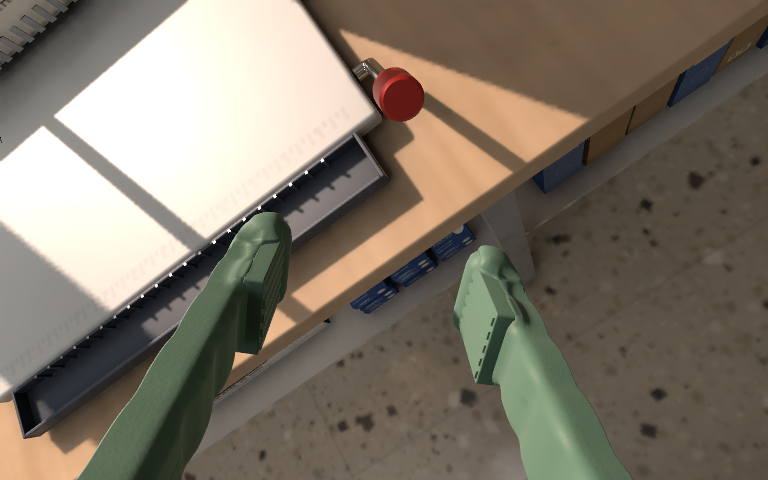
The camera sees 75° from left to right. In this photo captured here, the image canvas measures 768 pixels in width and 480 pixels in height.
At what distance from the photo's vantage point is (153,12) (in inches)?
16.87

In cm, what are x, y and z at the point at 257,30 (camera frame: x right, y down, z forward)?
(-9.8, -16.2, 38.7)

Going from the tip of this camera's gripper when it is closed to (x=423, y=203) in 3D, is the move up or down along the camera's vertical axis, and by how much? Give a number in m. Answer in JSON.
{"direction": "up", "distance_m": 0.037}

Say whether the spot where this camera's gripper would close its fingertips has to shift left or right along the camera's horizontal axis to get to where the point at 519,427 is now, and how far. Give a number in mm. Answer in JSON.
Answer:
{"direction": "right", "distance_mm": 37}

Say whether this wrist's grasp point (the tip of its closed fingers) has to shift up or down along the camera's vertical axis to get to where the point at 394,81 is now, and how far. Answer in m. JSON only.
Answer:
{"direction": "up", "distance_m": 0.092}

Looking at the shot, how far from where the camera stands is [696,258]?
3.173 feet

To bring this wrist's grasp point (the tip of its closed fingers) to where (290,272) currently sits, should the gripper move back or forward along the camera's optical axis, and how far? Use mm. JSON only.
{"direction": "forward", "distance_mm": 181}

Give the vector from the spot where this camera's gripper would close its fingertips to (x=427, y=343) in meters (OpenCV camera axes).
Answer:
(0.098, 0.215, 0.923)

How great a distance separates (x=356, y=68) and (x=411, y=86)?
0.104 meters

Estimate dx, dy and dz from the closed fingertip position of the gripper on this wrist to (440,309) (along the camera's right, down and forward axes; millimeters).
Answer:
(128, 141, 929)

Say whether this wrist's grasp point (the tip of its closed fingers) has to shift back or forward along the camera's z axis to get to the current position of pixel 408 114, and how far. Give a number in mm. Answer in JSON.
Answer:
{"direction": "forward", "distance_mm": 86}

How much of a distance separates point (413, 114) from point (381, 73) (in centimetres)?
3.0

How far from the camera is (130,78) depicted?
421 millimetres

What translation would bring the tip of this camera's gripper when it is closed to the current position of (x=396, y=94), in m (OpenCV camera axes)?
(0.009, -0.086, 0.080)

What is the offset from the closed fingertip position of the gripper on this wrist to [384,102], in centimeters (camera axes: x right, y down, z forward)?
(0.3, -8.2, 8.0)

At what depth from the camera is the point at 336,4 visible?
0.393m

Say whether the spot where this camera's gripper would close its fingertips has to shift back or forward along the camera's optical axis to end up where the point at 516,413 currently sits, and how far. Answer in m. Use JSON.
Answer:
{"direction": "back", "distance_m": 0.047}

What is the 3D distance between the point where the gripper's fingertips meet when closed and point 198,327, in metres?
0.073

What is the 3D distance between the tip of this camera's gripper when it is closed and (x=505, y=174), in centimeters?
17.5
